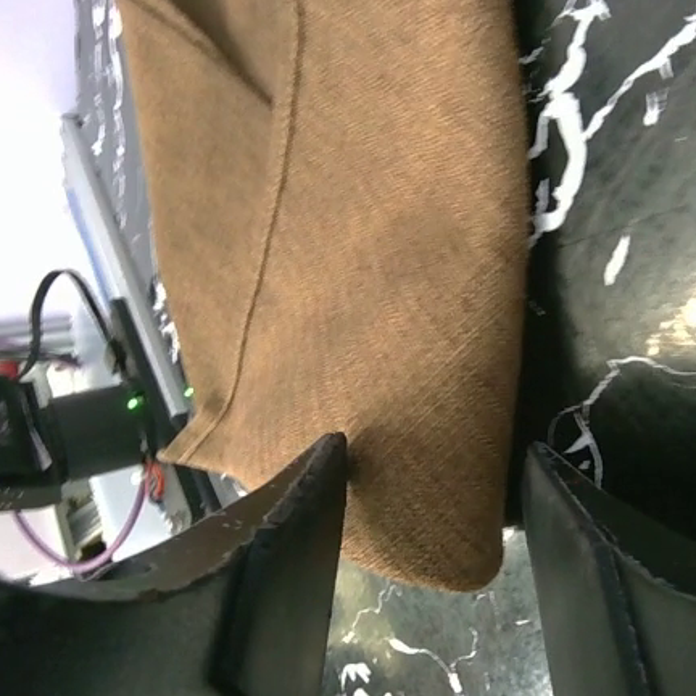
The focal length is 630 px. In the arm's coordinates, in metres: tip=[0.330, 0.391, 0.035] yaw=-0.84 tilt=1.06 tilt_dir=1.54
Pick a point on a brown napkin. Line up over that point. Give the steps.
Brown napkin: at (334, 128)
Spot straight below the gripper: (427, 449)
Error right in the image ≈ -0.053 m
Error up in the image ≈ 0.079 m
Image right, in the arm's axes = (cos(yaw), sin(yaw)) = (cos(-0.84), sin(-0.84)) = (0.667, -0.745)
Image up, in the arm's axes = (-sin(yaw), cos(yaw)) = (0.745, 0.667)
Move = error right · image right + error up · image up = -0.053 · (0.667, -0.745) + 0.079 · (0.745, 0.667) = (0.024, 0.092) m
Goal = tip + move = (0.330, 0.391) + (0.024, 0.092) = (0.354, 0.483) m
Distance to move = √(0.024² + 0.092²) = 0.095 m
Lined up already (within 0.02 m)? 0.095 ≥ 0.02, so no
